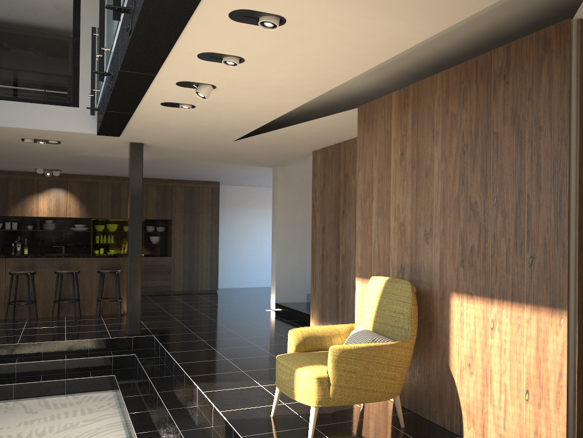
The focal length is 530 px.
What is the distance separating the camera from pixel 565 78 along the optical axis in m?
3.08

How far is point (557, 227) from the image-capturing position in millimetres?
3099

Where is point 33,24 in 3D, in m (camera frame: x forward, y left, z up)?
(27.20, 13.20, 9.90)

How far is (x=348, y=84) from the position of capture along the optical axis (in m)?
5.59

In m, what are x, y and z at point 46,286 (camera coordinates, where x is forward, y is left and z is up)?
(8.77, 4.08, -1.12)

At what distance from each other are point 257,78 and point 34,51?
90.7 ft

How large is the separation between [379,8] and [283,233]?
7.14 metres

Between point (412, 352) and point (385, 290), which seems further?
point (385, 290)

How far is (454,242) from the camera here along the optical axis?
390 cm

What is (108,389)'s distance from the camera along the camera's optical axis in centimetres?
657

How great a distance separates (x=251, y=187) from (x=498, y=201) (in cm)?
1099

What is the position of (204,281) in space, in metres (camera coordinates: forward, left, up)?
(12.75, 2.10, -1.50)

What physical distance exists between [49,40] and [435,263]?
28494mm

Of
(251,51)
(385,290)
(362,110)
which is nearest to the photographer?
(251,51)

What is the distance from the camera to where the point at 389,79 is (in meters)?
5.40

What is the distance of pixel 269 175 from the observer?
454 inches

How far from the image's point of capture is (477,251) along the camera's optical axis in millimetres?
3682

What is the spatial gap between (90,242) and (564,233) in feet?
37.3

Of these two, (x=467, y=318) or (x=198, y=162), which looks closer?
(x=467, y=318)

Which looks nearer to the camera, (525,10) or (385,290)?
(525,10)

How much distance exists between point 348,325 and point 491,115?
2029 millimetres

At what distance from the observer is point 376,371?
372cm

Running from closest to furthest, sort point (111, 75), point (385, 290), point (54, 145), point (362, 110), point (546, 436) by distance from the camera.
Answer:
point (546, 436), point (385, 290), point (111, 75), point (362, 110), point (54, 145)
